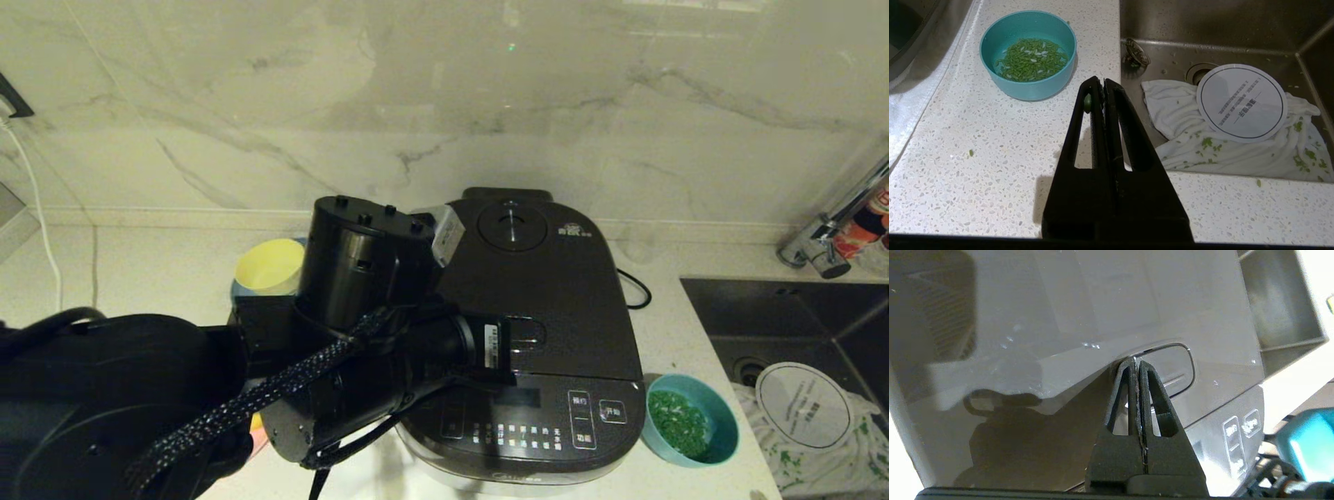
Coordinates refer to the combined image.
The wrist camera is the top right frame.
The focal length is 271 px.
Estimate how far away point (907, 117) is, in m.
0.321
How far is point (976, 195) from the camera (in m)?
0.281
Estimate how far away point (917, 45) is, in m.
0.298
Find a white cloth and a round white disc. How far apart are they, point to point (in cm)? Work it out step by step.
White cloth: pixel (1226, 144), depth ≈ 53.7 cm
Round white disc: pixel (1241, 103), depth ≈ 56.8 cm
Difference across the image ≈ 9.6 cm
Depth difference = 56.8 - 53.7 = 3.1 cm
Total distance = sqrt(difference across the image^2 + depth difference^2) = sqrt(9.6^2 + 3.1^2) = 10.1 cm
